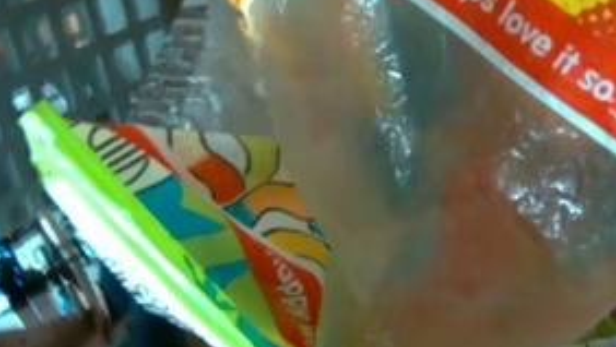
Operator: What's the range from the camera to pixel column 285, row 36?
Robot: 10.9 cm.
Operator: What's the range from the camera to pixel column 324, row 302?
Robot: 9.2 cm.
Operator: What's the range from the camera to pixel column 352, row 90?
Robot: 10.4 cm.
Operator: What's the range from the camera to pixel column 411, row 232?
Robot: 9.9 cm.
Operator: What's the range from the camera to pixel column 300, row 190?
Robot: 10.5 cm.
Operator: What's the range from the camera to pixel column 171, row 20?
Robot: 45.2 cm.
